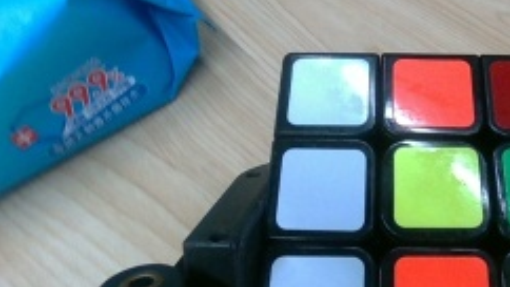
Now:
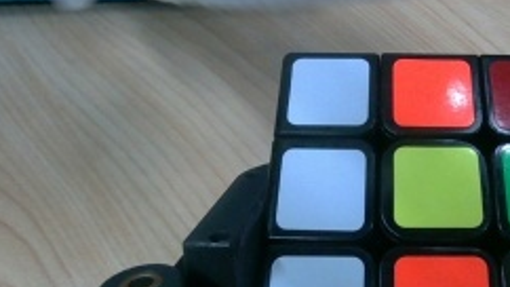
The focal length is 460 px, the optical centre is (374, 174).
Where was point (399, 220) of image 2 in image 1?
moved
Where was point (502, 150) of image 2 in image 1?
moved
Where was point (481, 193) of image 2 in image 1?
moved
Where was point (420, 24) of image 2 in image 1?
hidden
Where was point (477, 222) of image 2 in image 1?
moved
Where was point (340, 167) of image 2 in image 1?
moved
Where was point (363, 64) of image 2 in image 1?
moved
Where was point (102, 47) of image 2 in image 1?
[13, 240]
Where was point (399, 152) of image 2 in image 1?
moved
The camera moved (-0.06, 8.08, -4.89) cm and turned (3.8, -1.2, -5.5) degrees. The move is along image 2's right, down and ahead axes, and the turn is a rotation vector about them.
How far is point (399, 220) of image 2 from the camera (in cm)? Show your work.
Match in image 1: it moved, so can't triangulate
Depth: about 6.4 cm
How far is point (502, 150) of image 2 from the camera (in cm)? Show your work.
Match in image 1: it moved, so can't triangulate
Depth: about 6.8 cm
